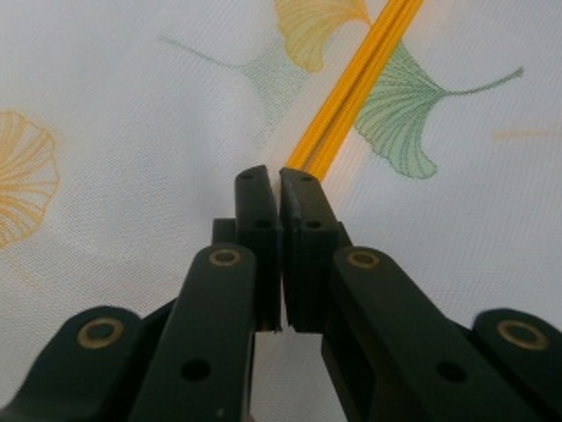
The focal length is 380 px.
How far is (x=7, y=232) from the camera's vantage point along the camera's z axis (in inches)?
4.41

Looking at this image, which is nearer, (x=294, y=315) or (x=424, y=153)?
(x=294, y=315)

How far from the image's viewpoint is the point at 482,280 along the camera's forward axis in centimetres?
12.5

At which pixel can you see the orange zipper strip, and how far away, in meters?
(353, 83), 0.133 meters

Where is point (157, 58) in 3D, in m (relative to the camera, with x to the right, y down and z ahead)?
(-0.043, -0.052, 0.127)

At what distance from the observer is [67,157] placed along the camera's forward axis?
0.393ft

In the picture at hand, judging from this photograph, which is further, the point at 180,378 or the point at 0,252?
the point at 0,252

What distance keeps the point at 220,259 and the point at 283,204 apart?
0.088 feet

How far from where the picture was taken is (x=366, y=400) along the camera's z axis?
0.215 feet

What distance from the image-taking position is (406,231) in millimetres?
127

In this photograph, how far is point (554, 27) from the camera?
0.452 feet

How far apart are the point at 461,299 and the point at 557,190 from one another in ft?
0.157

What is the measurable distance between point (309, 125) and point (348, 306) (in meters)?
0.078

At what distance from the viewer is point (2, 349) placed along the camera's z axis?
106 millimetres

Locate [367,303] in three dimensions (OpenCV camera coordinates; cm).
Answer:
(1.4, 1.5, 6.3)

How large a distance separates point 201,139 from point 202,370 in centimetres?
8.9

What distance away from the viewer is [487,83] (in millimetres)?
136

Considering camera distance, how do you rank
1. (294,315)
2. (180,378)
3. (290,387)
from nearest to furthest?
(180,378)
(294,315)
(290,387)
